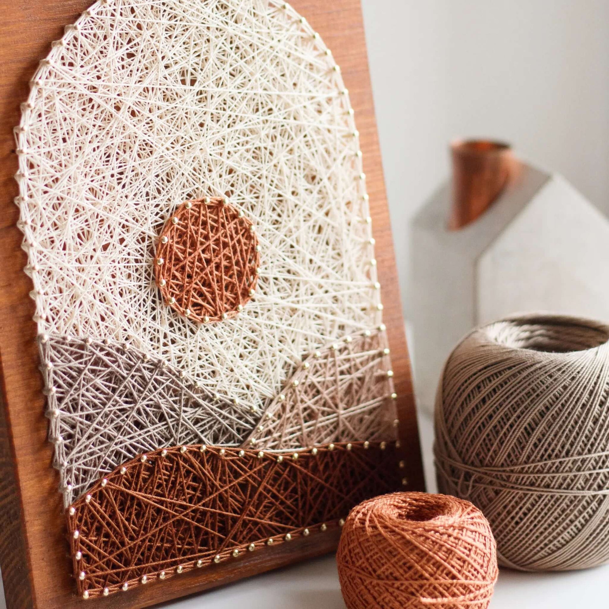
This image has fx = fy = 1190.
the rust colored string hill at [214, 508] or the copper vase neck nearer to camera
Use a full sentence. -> Between the rust colored string hill at [214, 508] and the copper vase neck, the lens is nearest to the rust colored string hill.
